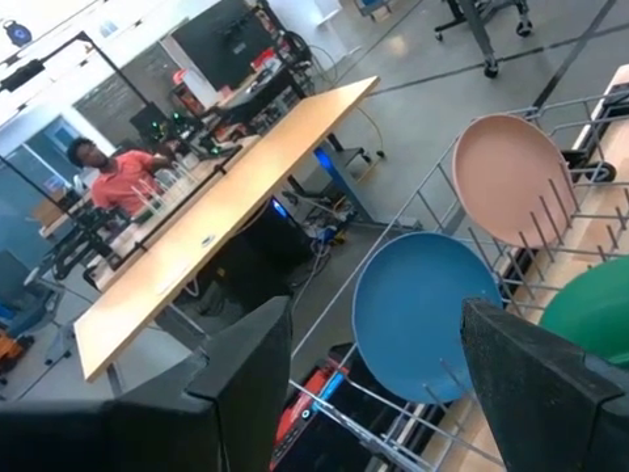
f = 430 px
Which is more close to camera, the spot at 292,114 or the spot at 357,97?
spot at 357,97
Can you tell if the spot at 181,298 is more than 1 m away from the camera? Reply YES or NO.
YES
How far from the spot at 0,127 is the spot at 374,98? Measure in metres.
3.12
